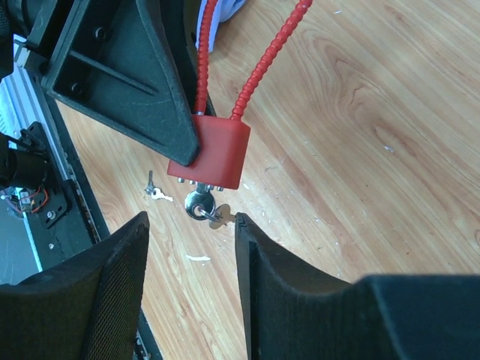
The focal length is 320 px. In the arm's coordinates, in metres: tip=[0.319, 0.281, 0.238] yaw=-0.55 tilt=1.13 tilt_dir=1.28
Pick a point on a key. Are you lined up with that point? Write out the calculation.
Key: pixel (157, 194)
Going straight down, the gripper lands at: (200, 221)
Offset right in the picture ≈ -0.190 m
Offset up in the picture ≈ 0.055 m
Picture right, in the arm's axes = (cos(yaw), sin(yaw)) = (cos(-0.55), sin(-0.55)) = (0.853, -0.523)
Picture up, in the arm's axes = (-sin(yaw), cos(yaw)) = (0.523, 0.853)
Move = offset right · picture right + offset up · picture up = -0.190 · (0.853, -0.523) + 0.055 · (0.523, 0.853) = (-0.133, 0.146) m
Goal = tip + move = (0.319, 0.281) + (-0.133, 0.146) = (0.186, 0.427) m
Distance to move = √((-0.133)² + 0.146²) = 0.197 m
Lined up (within 0.02 m)? 0.197 ≥ 0.02, so no
